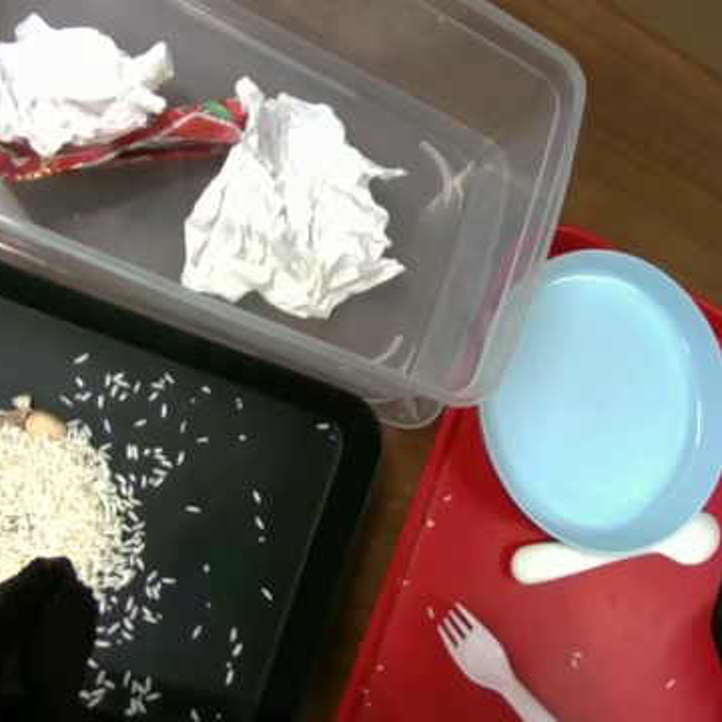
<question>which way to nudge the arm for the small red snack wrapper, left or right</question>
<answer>left</answer>
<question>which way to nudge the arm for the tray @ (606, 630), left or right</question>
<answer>right</answer>
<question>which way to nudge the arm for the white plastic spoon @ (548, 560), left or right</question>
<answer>right</answer>
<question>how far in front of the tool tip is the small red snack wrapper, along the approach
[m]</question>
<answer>0.271 metres</answer>
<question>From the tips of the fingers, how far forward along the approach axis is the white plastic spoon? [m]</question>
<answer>0.220 metres</answer>
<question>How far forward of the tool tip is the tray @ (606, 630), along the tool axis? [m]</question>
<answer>0.212 metres</answer>
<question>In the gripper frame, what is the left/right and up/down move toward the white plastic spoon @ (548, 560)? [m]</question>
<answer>right 0.085 metres; down 0.199 metres</answer>
